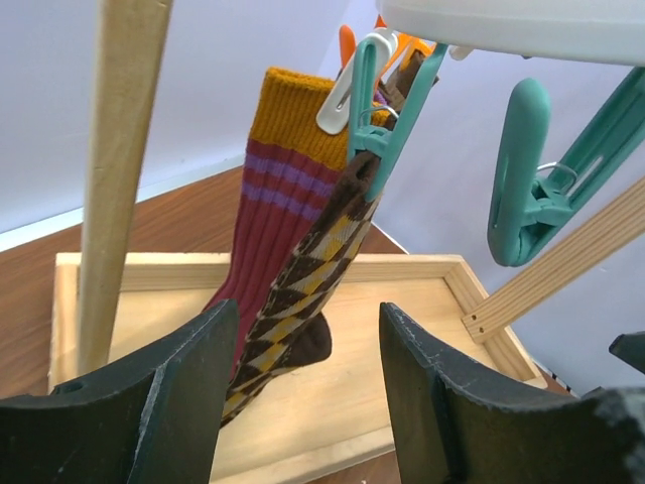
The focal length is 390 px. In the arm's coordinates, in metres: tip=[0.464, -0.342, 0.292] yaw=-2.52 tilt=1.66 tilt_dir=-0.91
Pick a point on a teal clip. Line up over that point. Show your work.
Teal clip: at (531, 206)
Going straight down, the gripper lands: below the picture
Gap right in the picture ≈ 0.030 m
Gap up in the picture ≈ -0.014 m (measured parallel to the ground, though from here the point appears above the landing spot)
Picture right, in the arm's axes = (cos(yaw), sin(yaw)) = (cos(-2.52), sin(-2.52)) = (-0.813, -0.582)
Picture up, in the arm's axes = (-sin(yaw), cos(yaw)) = (0.582, -0.813)
Move = gap right × picture right + gap up × picture up = 0.030 × (-0.813, -0.582) + (-0.014) × (0.582, -0.813) = (-0.033, -0.006) m
New position = tip + move = (0.464, -0.342) + (-0.033, -0.006) = (0.431, -0.348) m
Length of the move = √((-0.033)² + (-0.006)²) = 0.034 m
Already lined up (within 0.02 m)? 0.034 ≥ 0.02, so no
